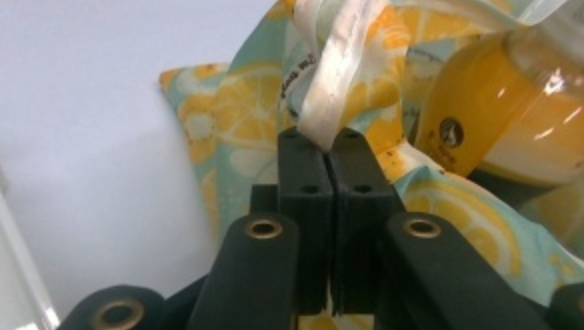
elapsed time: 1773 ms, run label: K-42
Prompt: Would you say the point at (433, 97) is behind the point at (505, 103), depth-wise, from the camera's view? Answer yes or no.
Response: yes

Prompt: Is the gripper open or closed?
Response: Closed, on a pale strap

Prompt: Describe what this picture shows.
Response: A black gripper holds a pale ribbon-like strap on a light blue bag or wrapping printed with orange slices, with an orange container beside it and a pale surface behind.

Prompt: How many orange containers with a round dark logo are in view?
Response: There is one.

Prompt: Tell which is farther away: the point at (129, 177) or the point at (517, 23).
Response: The point at (129, 177), I'd say.

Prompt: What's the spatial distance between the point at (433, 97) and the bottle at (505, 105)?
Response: The distance is about 2.7cm.

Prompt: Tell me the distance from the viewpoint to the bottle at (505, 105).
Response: Its depth is about 13.6cm.

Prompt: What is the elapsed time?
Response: 1773 ms

